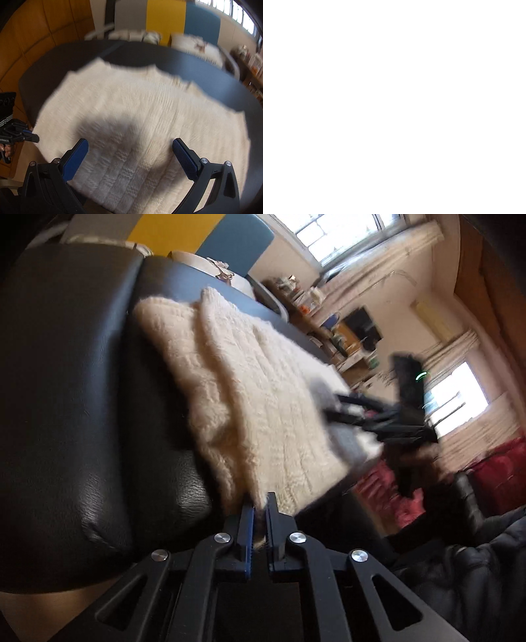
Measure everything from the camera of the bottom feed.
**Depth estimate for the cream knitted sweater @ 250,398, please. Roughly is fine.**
143 millimetres

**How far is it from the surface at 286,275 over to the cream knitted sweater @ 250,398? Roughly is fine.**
1905 millimetres

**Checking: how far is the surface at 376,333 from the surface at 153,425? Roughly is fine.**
3309 millimetres

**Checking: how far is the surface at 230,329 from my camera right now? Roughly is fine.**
177 millimetres

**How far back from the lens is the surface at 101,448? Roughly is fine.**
96 millimetres

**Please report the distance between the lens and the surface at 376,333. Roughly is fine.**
2351 millimetres

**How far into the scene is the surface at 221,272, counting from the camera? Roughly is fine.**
732 millimetres

